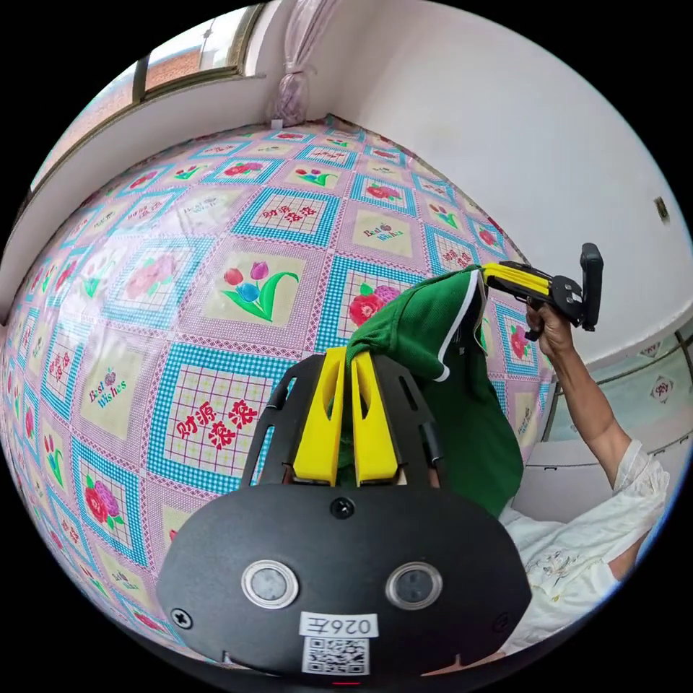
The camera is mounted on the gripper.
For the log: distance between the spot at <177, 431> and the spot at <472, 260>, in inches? About 33.8 inches, straight-line.
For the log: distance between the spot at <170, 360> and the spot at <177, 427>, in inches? About 4.5 inches, straight-line.
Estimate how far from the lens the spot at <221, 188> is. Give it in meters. Somewhere near 0.416 meters.
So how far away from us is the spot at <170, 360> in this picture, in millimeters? 265 millimeters.
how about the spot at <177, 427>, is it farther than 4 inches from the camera yes
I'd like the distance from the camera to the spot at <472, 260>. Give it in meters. 0.561 meters, roughly.
